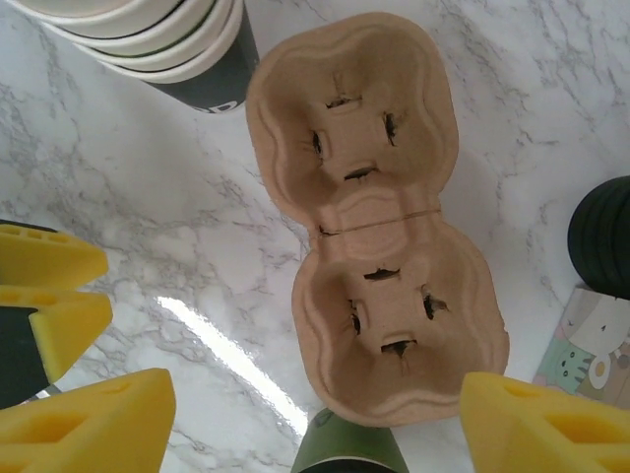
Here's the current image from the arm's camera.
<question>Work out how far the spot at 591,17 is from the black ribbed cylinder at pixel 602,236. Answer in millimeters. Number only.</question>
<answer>158</answer>
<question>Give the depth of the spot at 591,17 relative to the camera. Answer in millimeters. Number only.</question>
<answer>270</answer>
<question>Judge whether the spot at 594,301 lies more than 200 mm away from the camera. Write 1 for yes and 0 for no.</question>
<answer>1</answer>
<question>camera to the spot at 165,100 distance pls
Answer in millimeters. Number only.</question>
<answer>295</answer>
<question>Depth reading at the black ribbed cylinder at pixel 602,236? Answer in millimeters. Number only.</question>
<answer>239</answer>
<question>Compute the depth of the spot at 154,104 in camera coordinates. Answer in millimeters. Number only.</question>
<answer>296</answer>
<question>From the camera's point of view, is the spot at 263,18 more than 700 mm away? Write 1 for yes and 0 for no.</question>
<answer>0</answer>
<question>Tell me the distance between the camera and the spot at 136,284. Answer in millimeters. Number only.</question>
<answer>302</answer>
